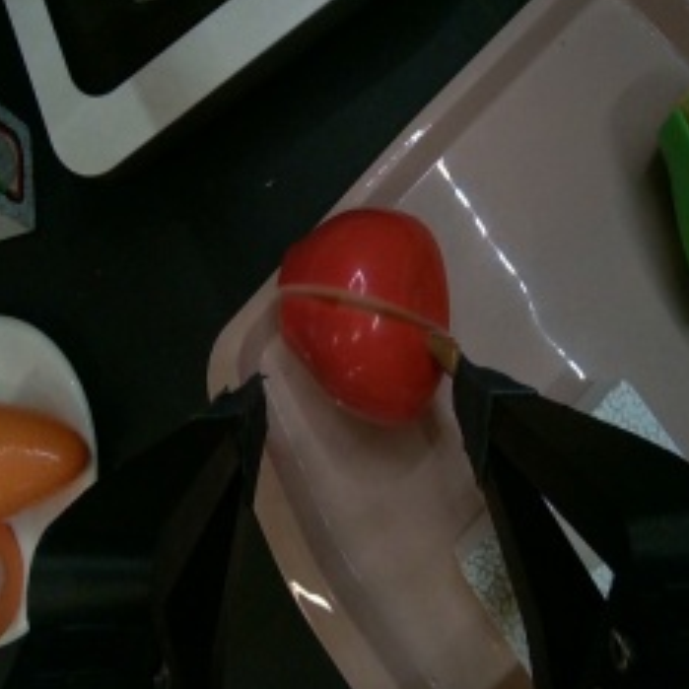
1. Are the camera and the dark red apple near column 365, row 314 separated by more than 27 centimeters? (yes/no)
no
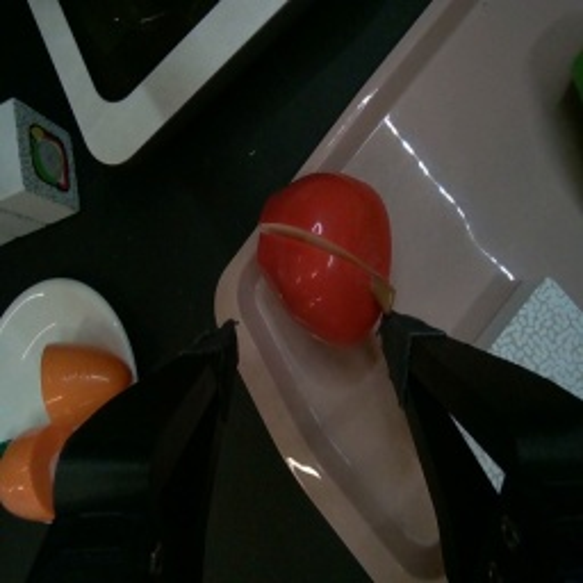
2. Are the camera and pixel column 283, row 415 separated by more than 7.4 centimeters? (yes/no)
yes
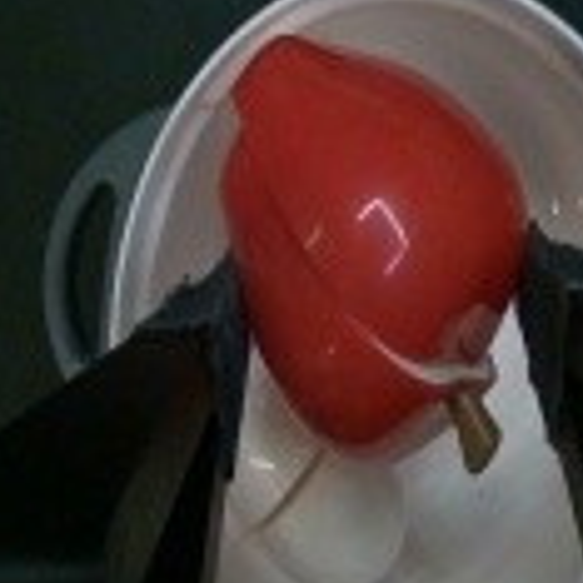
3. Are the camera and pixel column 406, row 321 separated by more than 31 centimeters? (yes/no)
no
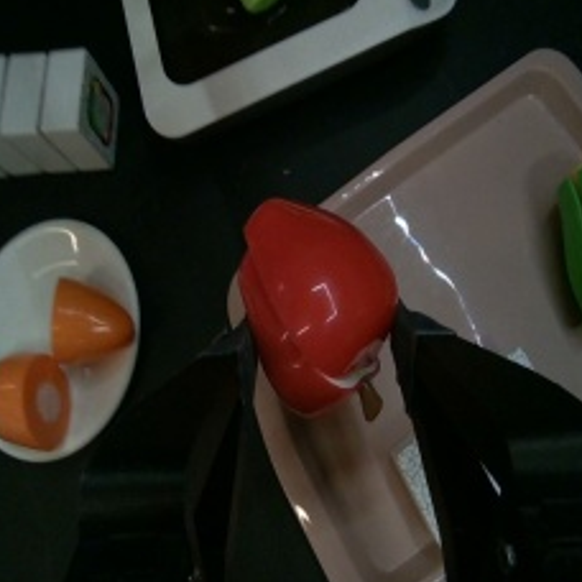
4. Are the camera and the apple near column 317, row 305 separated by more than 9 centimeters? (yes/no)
yes
